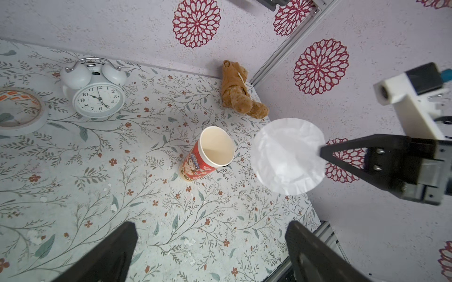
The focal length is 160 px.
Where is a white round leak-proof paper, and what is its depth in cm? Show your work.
Pixel: (288, 163)
Edge pixels: (286, 118), (290, 194)
Size in the image = √((290 − 286)² + (194 − 118)²) = 76 px
Actual size ≈ 11.2 cm
Depth = focal length × actual size / size in the image = 160 × 11.2 / 76 = 23.6 cm
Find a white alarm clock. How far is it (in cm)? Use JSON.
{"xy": [91, 81], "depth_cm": 31.4}
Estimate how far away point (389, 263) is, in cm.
55.4
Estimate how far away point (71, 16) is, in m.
0.410
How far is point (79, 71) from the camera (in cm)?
29.2
